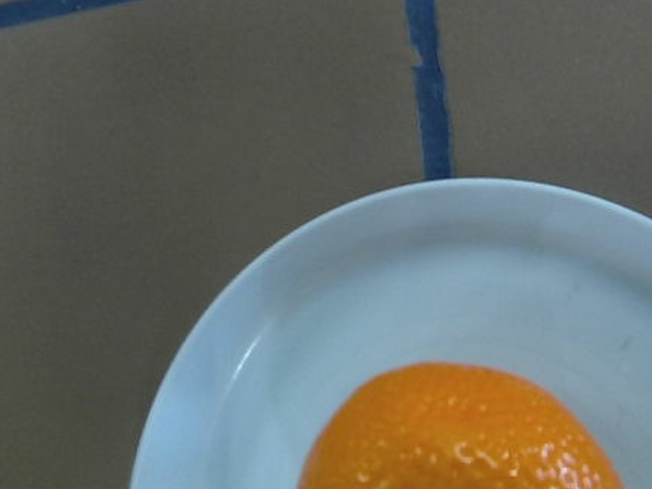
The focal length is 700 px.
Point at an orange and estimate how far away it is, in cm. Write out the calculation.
Position in the image: (445, 454)
Endpoints: (308, 457), (607, 457)
Apparent span = 607 - 308 = 299 px
Physical span ≈ 7.4 cm
Distance = focal length · physical span / apparent span = 700 · 7.4 / 299 = 17.3 cm
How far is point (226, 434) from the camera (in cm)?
20.6
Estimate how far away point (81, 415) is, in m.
0.225
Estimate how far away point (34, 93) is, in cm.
25.1
